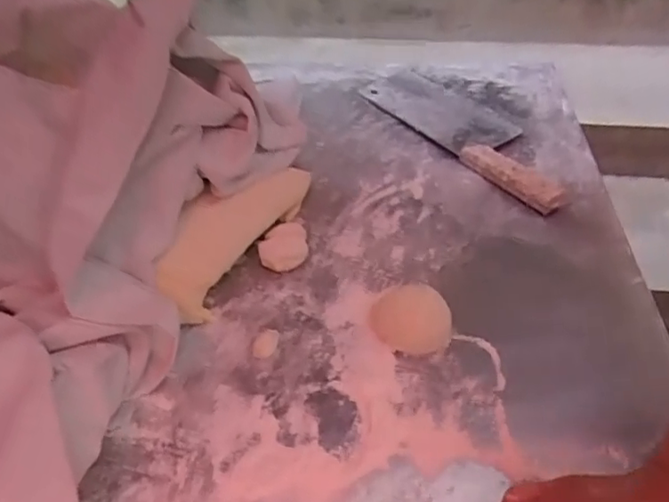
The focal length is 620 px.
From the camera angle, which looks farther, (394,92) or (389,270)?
(394,92)

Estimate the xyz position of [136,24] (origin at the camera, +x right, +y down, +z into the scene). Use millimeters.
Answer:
(-150, -172, 469)

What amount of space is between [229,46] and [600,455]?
1.724m

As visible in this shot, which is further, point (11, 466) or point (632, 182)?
point (632, 182)

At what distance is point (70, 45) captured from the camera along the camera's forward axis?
65.8 centimetres

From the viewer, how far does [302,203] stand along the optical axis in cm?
64.8

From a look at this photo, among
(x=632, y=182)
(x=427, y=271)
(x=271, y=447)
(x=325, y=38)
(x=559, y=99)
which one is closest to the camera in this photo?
(x=271, y=447)

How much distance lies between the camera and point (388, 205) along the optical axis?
2.100 feet

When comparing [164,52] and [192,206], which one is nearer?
[164,52]

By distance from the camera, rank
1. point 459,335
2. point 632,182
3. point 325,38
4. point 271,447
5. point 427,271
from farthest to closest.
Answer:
1. point 325,38
2. point 632,182
3. point 427,271
4. point 459,335
5. point 271,447

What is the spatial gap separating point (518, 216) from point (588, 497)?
31.7 centimetres

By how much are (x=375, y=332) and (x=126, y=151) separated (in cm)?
25.0

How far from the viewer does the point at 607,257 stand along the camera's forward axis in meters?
0.586

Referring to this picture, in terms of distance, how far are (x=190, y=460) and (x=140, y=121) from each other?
26.4cm

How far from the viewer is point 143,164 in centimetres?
49.9

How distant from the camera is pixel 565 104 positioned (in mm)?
759

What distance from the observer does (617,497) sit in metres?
0.354

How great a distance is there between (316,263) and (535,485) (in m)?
0.292

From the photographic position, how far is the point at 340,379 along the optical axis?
506 millimetres

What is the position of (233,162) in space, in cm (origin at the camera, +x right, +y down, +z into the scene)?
(-9.4, -8.2, 57.3)

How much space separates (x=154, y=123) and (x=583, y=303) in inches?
15.79

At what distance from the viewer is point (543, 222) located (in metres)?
0.614

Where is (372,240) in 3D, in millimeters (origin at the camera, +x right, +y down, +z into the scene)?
(38, -10, 619)
